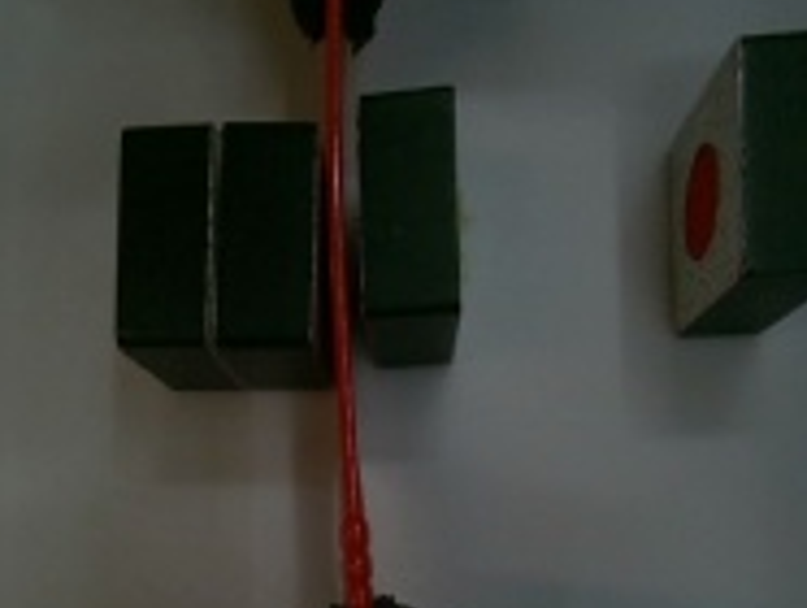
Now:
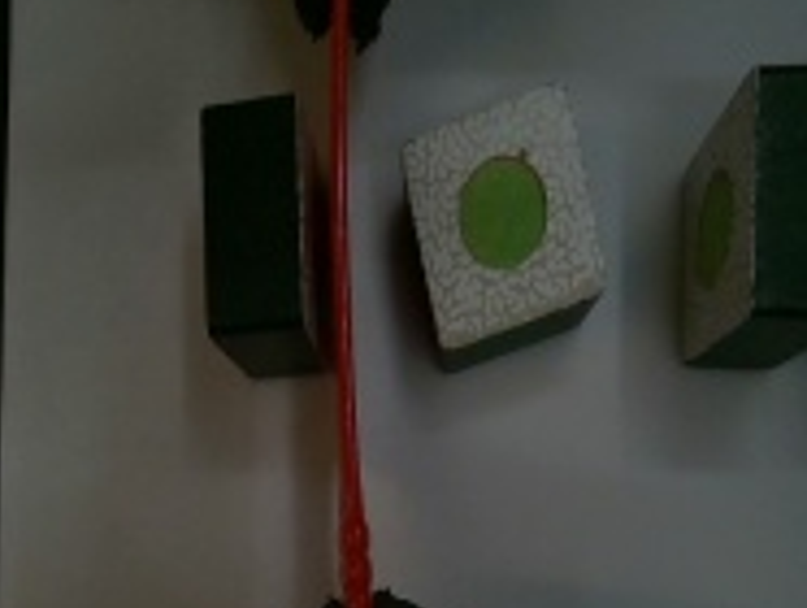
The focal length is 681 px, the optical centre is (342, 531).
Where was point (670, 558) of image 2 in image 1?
[537, 523]
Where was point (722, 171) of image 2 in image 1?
moved
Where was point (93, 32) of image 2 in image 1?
out of view
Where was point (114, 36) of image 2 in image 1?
out of view
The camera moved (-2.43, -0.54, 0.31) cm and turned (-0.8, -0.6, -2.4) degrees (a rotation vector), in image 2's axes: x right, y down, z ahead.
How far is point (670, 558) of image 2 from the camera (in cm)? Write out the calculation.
In image 1: (537, 523)
Lens distortion: small
With the camera's turn undone = (537, 523) rotated by (0.8, 0.6, 2.4) degrees = (545, 522)
Shift in x = 545 - 670 = -125 px
Pixels from centre = 545 - 342 = 203 px
Depth = (focal length * move right - pixels from centre * move ahead) / shift = (681 * (-2.43) - 203 * 0.31) / (-125) = (-1654.83 - 62.93) / (-125) = -1717.76 / (-125) = 13.7 cm
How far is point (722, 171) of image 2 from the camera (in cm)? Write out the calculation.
In image 1: it moved, so can't triangulate
Depth by eye ~ 11.6 cm
